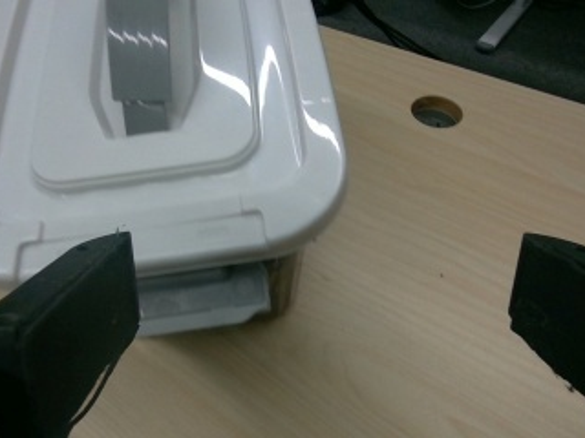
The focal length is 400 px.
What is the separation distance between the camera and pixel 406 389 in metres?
0.240

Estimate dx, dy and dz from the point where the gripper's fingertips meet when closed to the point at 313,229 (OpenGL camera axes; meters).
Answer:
(0.001, 0.003, -0.042)

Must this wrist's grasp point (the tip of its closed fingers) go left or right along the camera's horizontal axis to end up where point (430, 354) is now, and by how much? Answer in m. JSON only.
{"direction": "right", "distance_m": 0.080}

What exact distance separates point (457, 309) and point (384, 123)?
0.629 ft

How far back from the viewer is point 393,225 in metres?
0.312

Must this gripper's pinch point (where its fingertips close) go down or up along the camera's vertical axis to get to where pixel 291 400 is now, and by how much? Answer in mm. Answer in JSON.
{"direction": "down", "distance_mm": 103}

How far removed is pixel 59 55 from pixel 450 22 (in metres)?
1.859

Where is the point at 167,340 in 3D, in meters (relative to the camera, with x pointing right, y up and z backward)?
(-0.083, -0.080, -0.261)

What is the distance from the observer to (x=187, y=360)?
0.253 meters

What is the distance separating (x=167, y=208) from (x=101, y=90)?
0.074 meters

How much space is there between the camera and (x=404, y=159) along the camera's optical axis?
353 millimetres

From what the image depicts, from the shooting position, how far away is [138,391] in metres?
0.242

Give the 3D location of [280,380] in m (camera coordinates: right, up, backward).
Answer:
(-0.007, -0.100, -0.245)

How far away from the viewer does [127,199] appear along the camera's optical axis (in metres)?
0.164

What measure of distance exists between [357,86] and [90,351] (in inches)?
15.66

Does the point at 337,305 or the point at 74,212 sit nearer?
the point at 74,212

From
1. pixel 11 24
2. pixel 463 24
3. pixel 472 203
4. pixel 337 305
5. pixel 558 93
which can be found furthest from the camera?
pixel 463 24

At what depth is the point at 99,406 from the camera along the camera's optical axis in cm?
23.7

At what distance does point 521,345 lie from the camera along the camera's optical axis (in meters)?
0.254

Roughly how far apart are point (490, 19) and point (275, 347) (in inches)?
76.13

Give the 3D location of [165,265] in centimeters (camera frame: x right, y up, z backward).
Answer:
(-4.8, -1.8, -15.1)

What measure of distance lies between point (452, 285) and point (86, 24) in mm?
274

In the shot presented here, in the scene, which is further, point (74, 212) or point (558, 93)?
point (558, 93)

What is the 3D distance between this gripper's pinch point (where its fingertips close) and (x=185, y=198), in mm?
75

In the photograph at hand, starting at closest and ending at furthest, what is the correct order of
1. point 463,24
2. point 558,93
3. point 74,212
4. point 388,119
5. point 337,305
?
point 74,212
point 337,305
point 388,119
point 558,93
point 463,24

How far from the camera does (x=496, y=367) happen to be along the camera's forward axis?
0.809ft

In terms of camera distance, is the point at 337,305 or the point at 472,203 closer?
the point at 337,305
